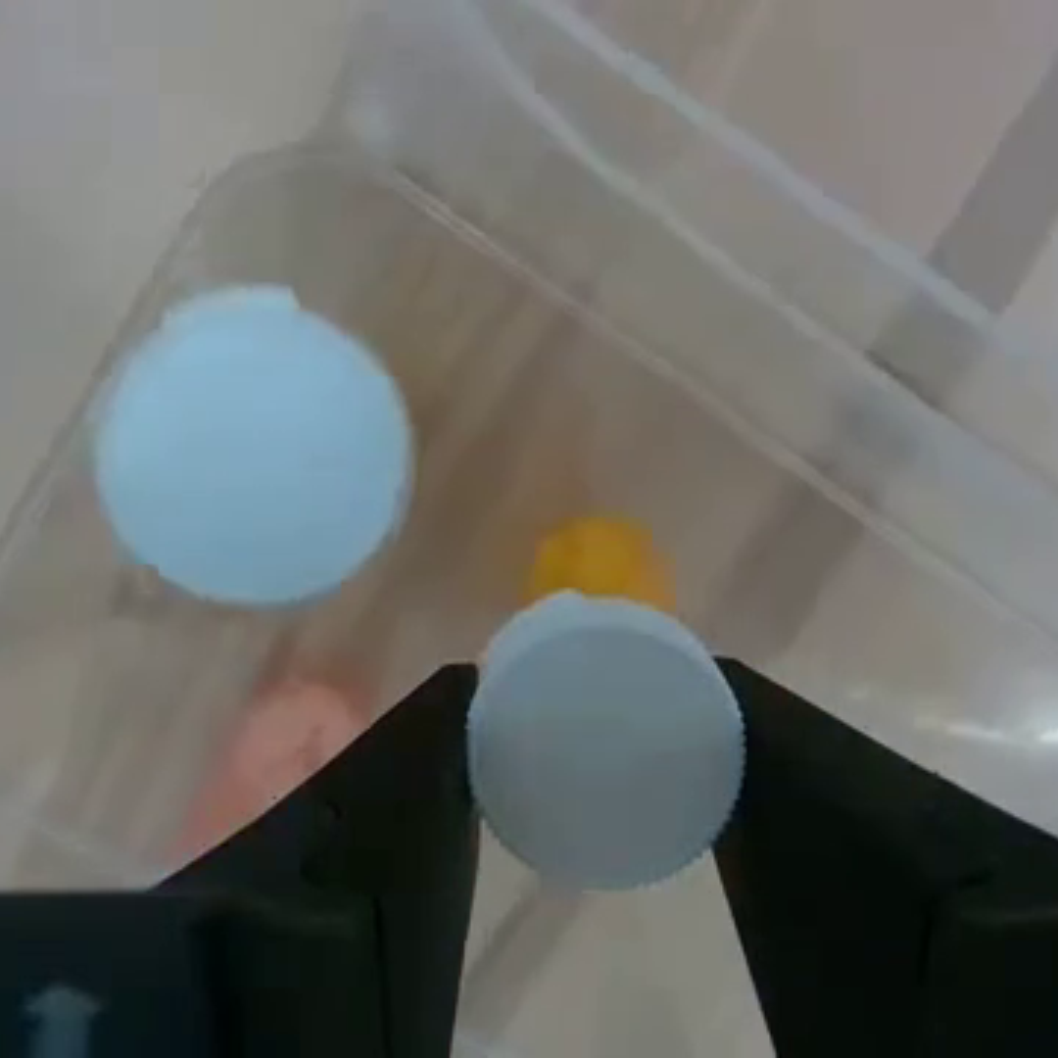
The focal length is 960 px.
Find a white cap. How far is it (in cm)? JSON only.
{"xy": [601, 709], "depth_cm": 8.5}
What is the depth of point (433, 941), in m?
0.08
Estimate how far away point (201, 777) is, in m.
0.16
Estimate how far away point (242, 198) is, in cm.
13.7
